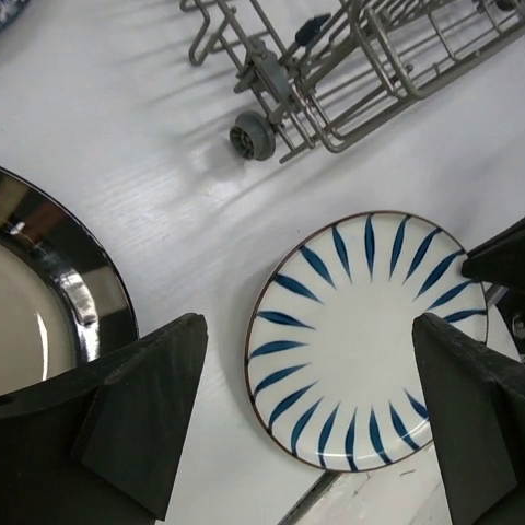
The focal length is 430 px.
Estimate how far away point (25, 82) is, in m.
0.246
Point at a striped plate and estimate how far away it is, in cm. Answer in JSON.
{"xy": [334, 382], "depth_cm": 33.7}
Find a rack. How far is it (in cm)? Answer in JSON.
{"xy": [443, 41], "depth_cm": 46.6}
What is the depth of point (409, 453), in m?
0.364
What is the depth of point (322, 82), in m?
0.374
